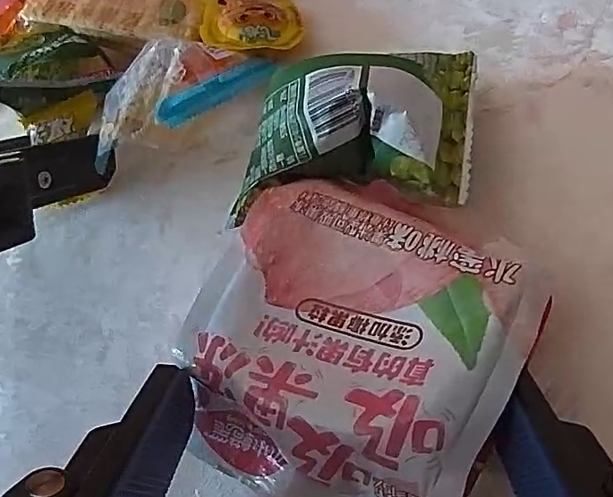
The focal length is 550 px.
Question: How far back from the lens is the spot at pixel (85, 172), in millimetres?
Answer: 163

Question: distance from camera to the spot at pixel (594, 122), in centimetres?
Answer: 14.3

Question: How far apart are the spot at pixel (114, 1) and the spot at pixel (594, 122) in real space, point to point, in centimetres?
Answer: 17.4

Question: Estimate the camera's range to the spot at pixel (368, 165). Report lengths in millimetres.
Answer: 126

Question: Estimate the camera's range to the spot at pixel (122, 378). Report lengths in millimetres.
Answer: 149

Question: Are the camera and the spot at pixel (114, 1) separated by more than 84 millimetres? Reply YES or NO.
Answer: YES

